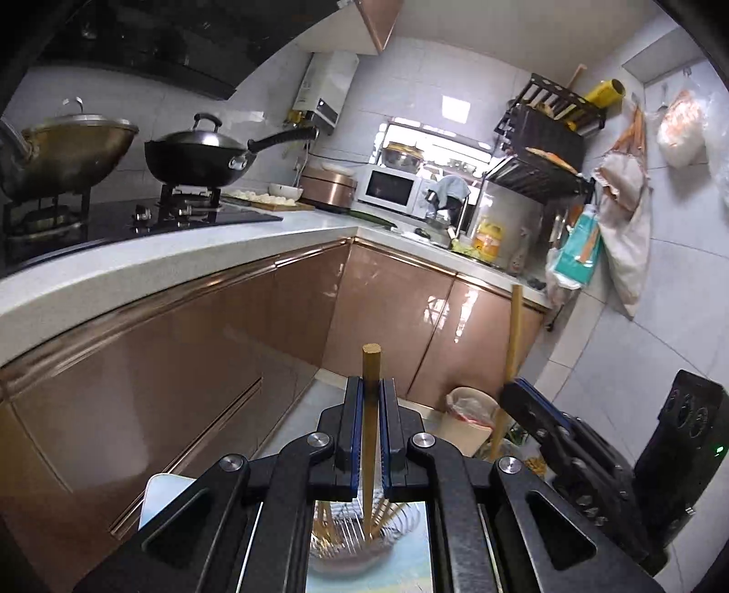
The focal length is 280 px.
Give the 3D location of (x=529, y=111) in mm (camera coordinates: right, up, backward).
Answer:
(685, 855, -829)

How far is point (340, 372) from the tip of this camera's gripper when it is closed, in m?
1.240

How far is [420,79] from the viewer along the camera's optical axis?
1.247 meters

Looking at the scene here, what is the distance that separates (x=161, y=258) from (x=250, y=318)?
0.296m

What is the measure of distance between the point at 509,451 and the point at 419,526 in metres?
0.769

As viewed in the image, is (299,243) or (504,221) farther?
(504,221)

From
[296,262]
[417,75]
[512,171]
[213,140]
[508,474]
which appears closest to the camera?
[508,474]

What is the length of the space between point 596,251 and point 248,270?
3.378 ft

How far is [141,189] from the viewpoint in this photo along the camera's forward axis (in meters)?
0.575

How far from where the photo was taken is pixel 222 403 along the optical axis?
0.520 meters

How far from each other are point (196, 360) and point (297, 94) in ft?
4.458

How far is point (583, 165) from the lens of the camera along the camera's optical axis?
0.836 metres

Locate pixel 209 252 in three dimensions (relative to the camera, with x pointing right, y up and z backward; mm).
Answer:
(-226, 81, -344)

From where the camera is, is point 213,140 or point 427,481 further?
point 213,140

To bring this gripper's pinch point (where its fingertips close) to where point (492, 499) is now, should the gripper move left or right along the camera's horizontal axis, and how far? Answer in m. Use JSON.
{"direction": "right", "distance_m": 0.034}

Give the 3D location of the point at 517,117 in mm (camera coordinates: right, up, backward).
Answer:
(628, 817, -860)

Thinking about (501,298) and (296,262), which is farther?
(501,298)

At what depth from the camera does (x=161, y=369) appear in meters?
0.315

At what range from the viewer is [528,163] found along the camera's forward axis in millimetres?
832

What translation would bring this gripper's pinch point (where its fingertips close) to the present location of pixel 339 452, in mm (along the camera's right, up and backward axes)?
(-8, -6, 57)

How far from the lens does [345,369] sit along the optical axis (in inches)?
51.94

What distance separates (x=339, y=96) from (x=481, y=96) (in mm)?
837

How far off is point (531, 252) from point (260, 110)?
1.517 metres

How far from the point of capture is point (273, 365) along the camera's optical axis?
0.750 m

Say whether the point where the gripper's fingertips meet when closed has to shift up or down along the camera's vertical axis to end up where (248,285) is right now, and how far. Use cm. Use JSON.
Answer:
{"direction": "up", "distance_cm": 8.3}

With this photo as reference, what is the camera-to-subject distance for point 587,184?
77.3cm

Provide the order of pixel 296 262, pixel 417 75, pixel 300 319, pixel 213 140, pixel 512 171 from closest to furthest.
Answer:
1. pixel 213 140
2. pixel 296 262
3. pixel 300 319
4. pixel 512 171
5. pixel 417 75
